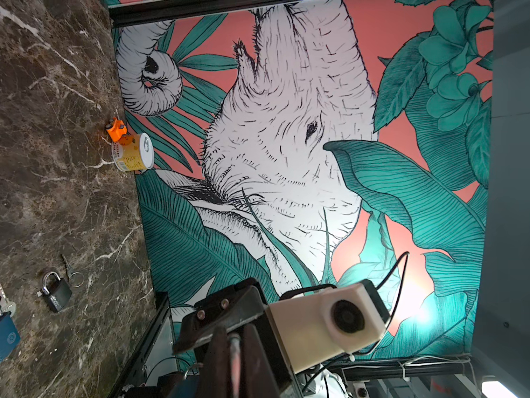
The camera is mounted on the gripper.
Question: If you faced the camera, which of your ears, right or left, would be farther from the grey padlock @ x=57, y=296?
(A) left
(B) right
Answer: A

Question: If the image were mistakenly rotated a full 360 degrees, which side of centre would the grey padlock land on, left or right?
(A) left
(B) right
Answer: A

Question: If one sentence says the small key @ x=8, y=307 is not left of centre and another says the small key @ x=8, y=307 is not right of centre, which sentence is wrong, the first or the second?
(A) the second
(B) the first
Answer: B

